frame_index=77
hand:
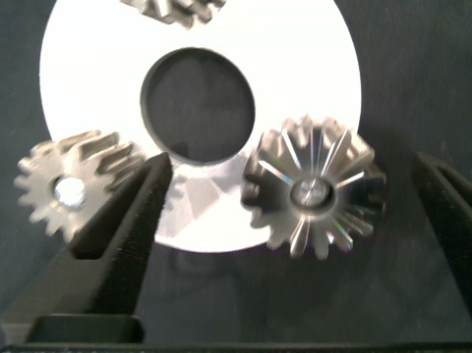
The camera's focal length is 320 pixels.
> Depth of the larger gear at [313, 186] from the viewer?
0.099m.
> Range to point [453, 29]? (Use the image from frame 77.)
0.120m.
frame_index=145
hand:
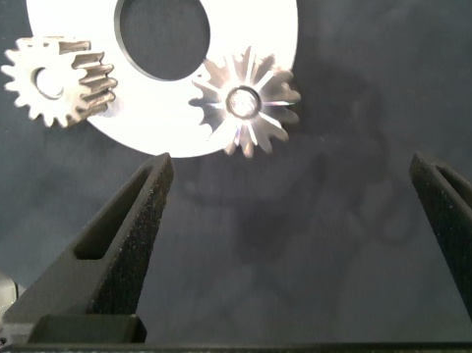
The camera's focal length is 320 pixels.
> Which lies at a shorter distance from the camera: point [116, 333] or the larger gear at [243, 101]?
Point [116, 333].
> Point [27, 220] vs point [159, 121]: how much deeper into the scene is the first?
0.054m.
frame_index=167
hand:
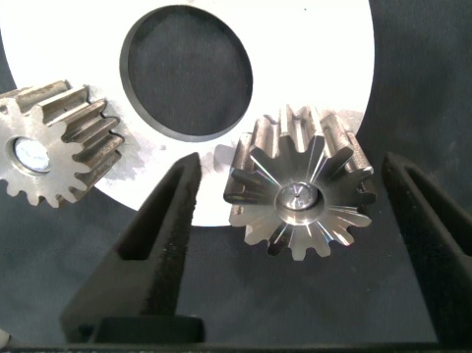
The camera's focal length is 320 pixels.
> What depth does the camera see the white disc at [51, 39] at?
0.121m.
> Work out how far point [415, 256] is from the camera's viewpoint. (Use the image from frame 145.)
0.210m.
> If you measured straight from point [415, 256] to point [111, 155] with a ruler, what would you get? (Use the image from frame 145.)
0.213m.
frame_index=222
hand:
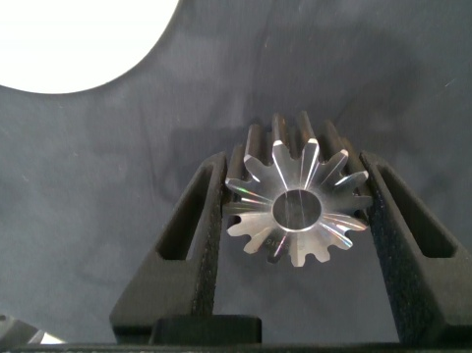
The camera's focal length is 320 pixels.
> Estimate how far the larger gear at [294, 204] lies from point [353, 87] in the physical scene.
0.065m.
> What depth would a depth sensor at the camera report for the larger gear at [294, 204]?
0.101m.
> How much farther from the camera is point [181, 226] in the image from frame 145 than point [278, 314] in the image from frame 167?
0.036m.
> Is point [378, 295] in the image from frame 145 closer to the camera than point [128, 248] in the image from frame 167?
No.
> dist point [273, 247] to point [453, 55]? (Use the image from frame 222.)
0.106m.
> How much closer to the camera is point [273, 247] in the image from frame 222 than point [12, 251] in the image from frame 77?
0.081m.
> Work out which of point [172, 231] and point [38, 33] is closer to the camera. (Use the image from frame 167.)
Point [172, 231].
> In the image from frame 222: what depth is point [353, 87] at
0.133m.
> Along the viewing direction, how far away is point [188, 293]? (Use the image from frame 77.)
0.180m.
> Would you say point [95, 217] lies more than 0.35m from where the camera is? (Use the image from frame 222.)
No.
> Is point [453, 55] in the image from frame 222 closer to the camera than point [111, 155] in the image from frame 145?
Yes.
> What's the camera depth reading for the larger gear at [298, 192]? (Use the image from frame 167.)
0.105m.
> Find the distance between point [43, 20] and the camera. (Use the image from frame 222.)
0.128m.
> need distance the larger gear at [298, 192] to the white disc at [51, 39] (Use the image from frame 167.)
0.105m.
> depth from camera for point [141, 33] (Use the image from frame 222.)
0.126m.
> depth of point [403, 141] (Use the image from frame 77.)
0.136m.
